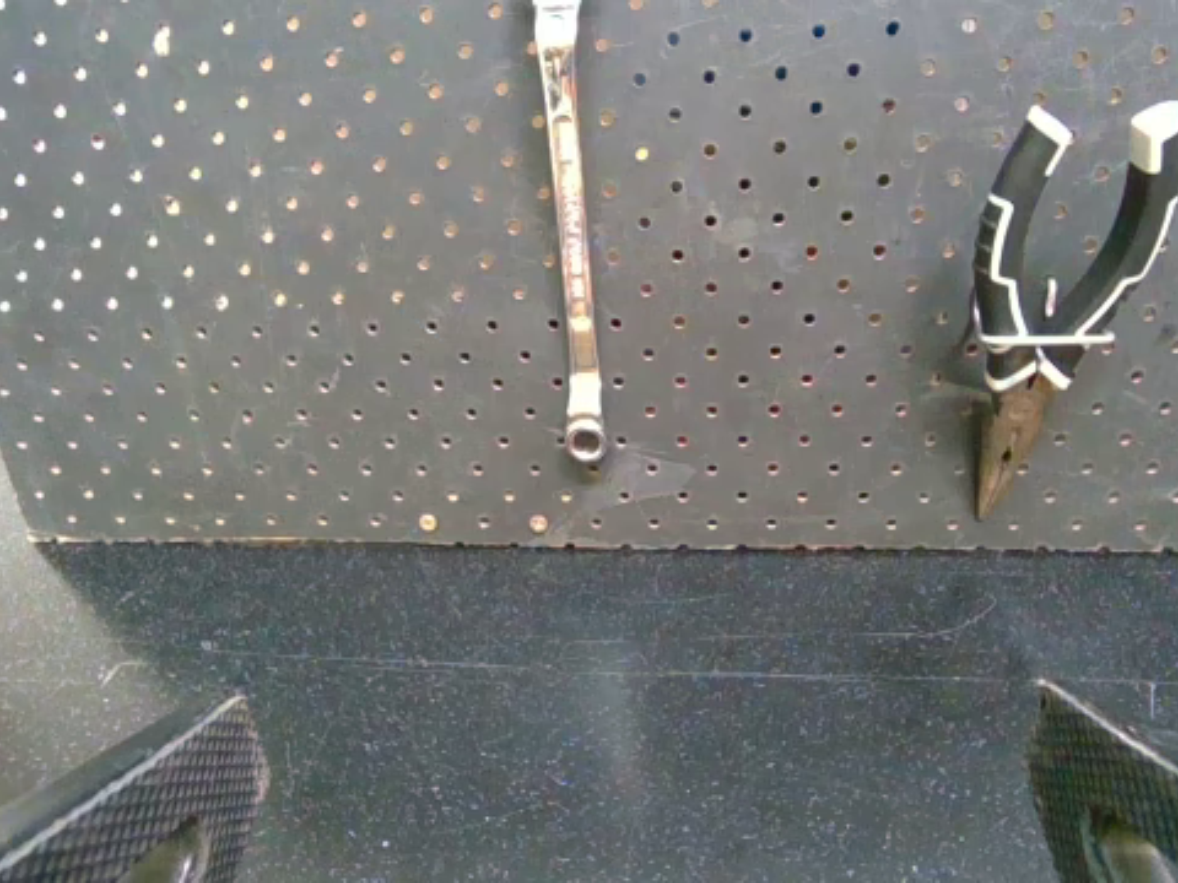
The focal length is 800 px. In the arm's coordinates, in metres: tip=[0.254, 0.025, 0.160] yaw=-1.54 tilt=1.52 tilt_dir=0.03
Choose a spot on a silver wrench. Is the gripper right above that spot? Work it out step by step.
Silver wrench: pixel (570, 234)
Spot straight below the gripper: below the image
Gap right in the image ≈ -0.037 m
Gap up in the image ≈ 0.241 m
Image right, in the arm's axes = (cos(yaw), sin(yaw)) = (cos(-1.54), sin(-1.54)) = (0.031, -1.000)
Image up, in the arm's axes = (-sin(yaw), cos(yaw)) = (1.000, 0.031)
Move = gap right · image right + gap up · image up = -0.037 · (0.031, -1.000) + 0.241 · (1.000, 0.031) = (0.240, 0.044) m
Target = tip + move = (0.254, 0.025) + (0.240, 0.044) = (0.494, 0.069) m
Length of the move = √(0.240² + 0.044²) = 0.244 m
Lined up (within 0.02 m)? 0.244 ≥ 0.02, so no
